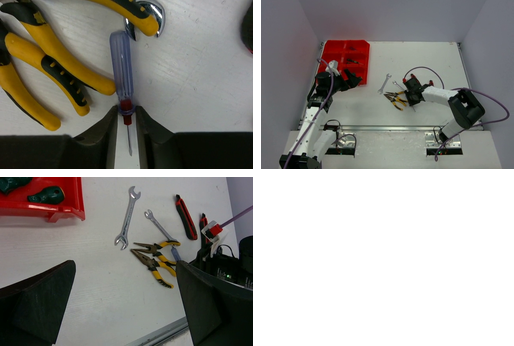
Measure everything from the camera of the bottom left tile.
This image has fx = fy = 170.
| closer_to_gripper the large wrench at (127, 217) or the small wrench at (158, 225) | the large wrench |
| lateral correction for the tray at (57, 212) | left |
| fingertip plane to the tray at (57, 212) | 11.7 cm |
